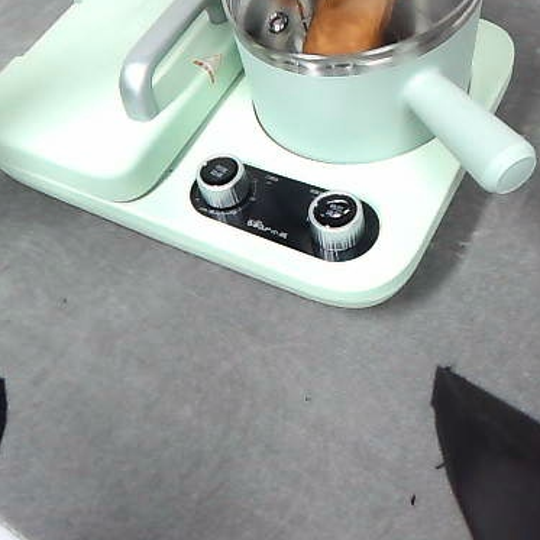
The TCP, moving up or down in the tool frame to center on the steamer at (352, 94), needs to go 11 mm up.
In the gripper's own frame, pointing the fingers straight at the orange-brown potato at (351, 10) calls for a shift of 81 mm right and 56 mm up.
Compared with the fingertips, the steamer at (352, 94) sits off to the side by 78 mm right.
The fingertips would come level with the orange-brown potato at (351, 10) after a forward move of 318 mm.
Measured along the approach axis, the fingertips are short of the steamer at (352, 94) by 284 mm.
